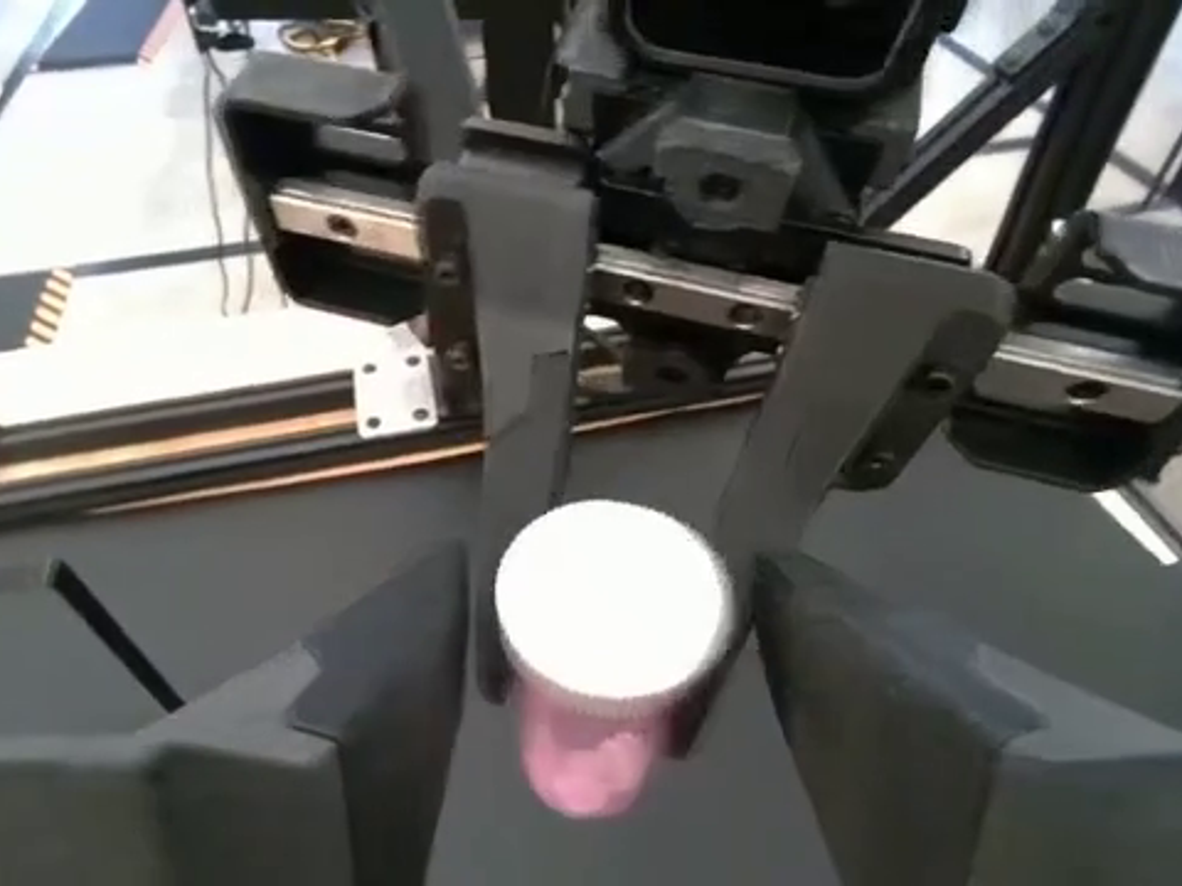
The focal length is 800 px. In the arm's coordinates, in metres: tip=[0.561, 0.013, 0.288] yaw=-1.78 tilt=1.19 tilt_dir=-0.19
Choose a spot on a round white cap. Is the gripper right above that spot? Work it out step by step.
Round white cap: pixel (609, 596)
Going straight down, the gripper lands at: (609, 590)
Gap right in the image ≈ -0.001 m
Gap up in the image ≈ -0.009 m
Image right, in the arm's axes = (cos(yaw), sin(yaw)) = (cos(-1.78), sin(-1.78)) = (-0.208, -0.978)
Image up, in the arm's axes = (-sin(yaw), cos(yaw)) = (0.978, -0.208)
Move = gap right × image right + gap up × image up = -0.001 × (-0.208, -0.978) + (-0.009) × (0.978, -0.208) = (-0.009, 0.003) m
Goal = tip + move = (0.561, 0.013) + (-0.009, 0.003) = (0.552, 0.016) m
Length of the move = √((-0.009)² + 0.003²) = 0.009 m
Lined up (within 0.02 m)? 0.009 < 0.02, so yes
